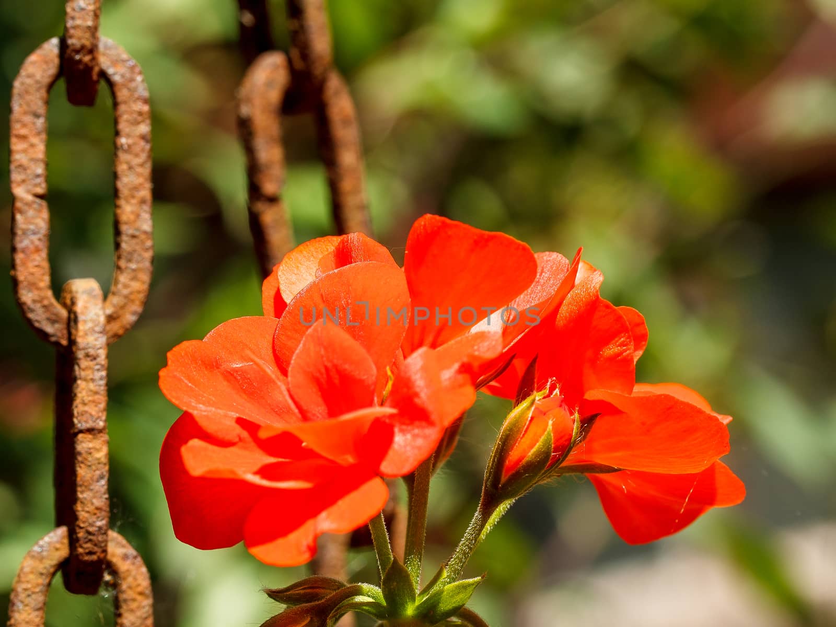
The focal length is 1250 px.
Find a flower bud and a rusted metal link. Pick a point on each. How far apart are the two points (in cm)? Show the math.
Flower bud: pixel (529, 446), depth ≈ 14.2 cm
Rusted metal link: pixel (82, 437), depth ≈ 14.7 cm
Gap in the image plane ≈ 5.2 cm
Depth gap = 14.7 - 14.2 = 0.5 cm
Straight-line distance = sqrt(gap in the image plane^2 + depth gap^2) = sqrt(5.2^2 + 0.5^2) = 5.2 cm
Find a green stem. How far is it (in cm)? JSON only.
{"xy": [417, 519], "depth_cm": 14.5}
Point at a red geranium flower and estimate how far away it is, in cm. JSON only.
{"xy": [334, 386], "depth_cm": 13.4}
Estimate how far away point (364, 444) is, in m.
0.131
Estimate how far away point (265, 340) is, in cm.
14.2
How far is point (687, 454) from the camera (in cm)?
13.9
